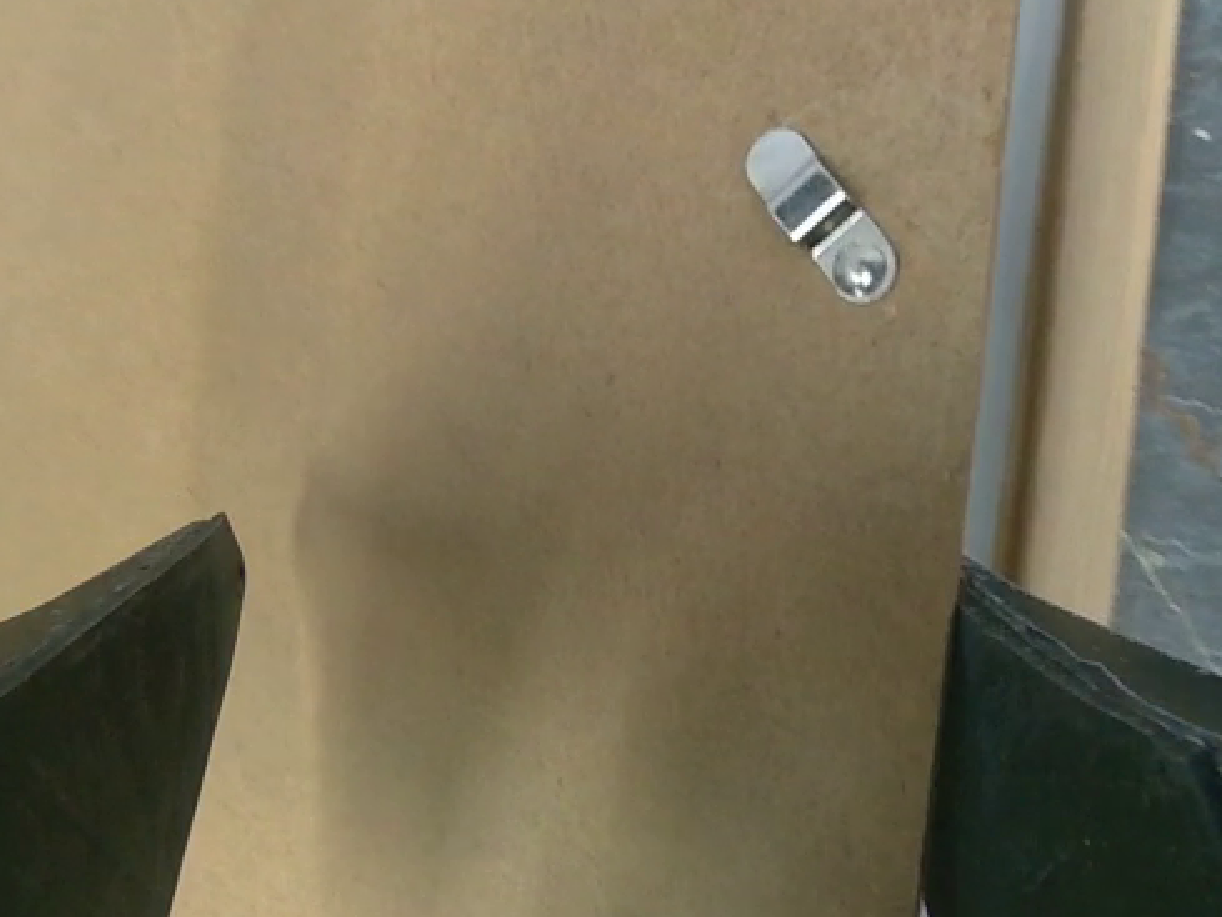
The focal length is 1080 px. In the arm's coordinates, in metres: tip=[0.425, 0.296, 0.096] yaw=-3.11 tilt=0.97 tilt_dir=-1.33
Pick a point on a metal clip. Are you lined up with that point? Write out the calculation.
Metal clip: at (820, 218)
Spot straight below the gripper: (545, 541)
Gap right in the image: about 0.038 m
Gap up in the image: about 0.041 m
Image right, in the arm's axes = (cos(yaw), sin(yaw)) = (cos(-3.11), sin(-3.11)) = (-1.000, -0.032)
Image up, in the arm's axes = (-sin(yaw), cos(yaw)) = (0.032, -1.000)
Move = gap right * image right + gap up * image up = 0.038 * (-1.000, -0.032) + 0.041 * (0.032, -1.000) = (-0.037, -0.042) m
New position = tip + move = (0.425, 0.296) + (-0.037, -0.042) = (0.388, 0.254) m
Length of the move = sqrt((-0.037)^2 + (-0.042)^2) = 0.056 m
Lined up (within 0.02 m)? 0.056 >= 0.02, so no
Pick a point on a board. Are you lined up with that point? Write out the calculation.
Board: at (291, 98)
Spot straight below the gripper: (545, 541)
Gap right in the image: about -0.049 m
Gap up in the image: about 0.072 m
Image right, in the arm's axes = (cos(yaw), sin(yaw)) = (cos(-3.11), sin(-3.11)) = (-1.000, -0.032)
Image up, in the arm's axes = (-sin(yaw), cos(yaw)) = (0.032, -1.000)
Move = gap right * image right + gap up * image up = -0.049 * (-1.000, -0.032) + 0.072 * (0.032, -1.000) = (0.051, -0.070) m
New position = tip + move = (0.425, 0.296) + (0.051, -0.070) = (0.476, 0.226) m
Length of the move = sqrt(0.051^2 + (-0.070)^2) = 0.087 m
Lined up (within 0.02 m)? 0.087 >= 0.02, so no
